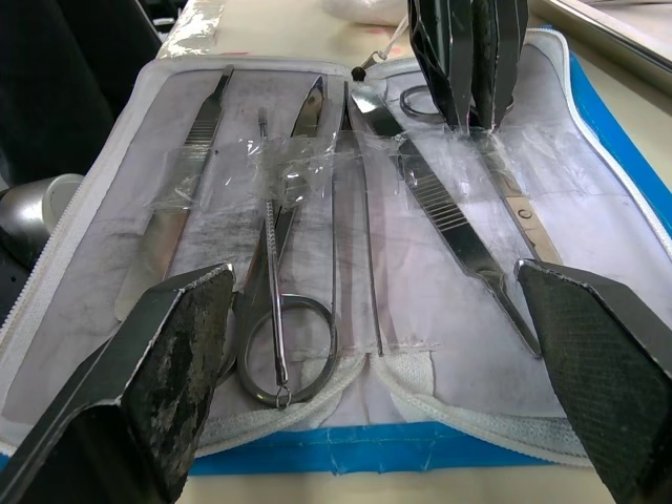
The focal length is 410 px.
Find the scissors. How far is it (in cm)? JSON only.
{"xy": [259, 301], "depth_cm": 10.0}
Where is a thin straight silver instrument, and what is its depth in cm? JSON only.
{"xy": [160, 242], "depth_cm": 11.4}
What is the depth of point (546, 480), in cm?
7.4
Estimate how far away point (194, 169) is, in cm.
13.4
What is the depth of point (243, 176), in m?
0.129
